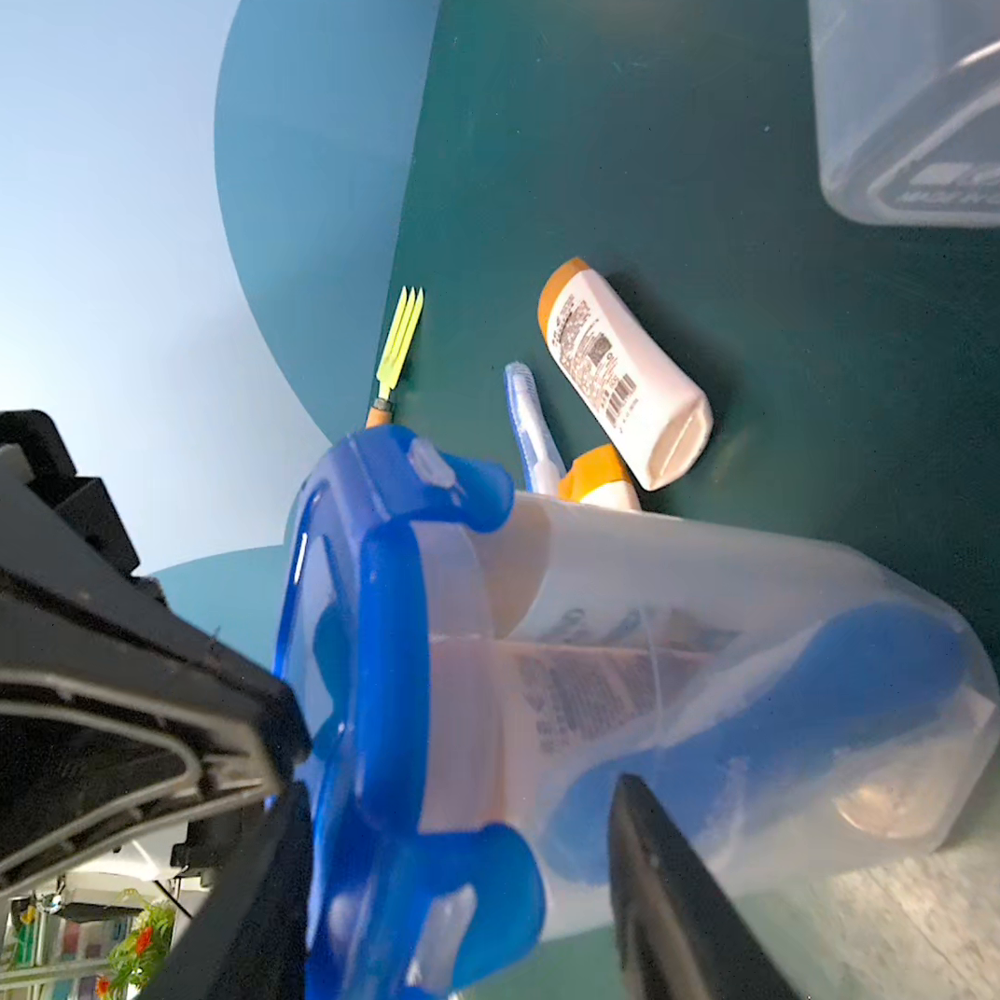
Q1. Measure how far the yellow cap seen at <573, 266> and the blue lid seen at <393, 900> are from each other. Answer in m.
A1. 0.266 m

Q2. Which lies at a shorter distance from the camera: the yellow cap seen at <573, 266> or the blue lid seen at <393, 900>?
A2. The blue lid

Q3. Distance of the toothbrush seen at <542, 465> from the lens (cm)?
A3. 30.9 cm

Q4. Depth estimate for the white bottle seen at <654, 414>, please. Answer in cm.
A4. 22.0 cm

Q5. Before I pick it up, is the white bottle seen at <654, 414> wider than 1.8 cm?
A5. Yes

